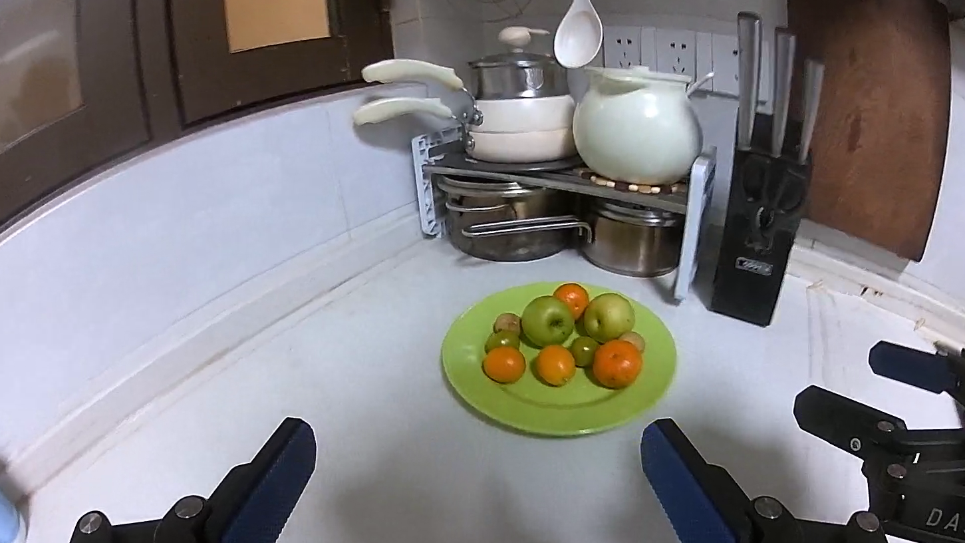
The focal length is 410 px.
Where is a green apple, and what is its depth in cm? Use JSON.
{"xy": [610, 315], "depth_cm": 37.0}
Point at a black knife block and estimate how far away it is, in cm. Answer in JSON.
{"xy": [769, 189], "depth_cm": 31.7}
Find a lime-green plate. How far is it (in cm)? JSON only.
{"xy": [573, 408], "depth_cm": 32.1}
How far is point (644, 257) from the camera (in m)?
0.492
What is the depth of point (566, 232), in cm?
57.1
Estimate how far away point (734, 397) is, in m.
0.318
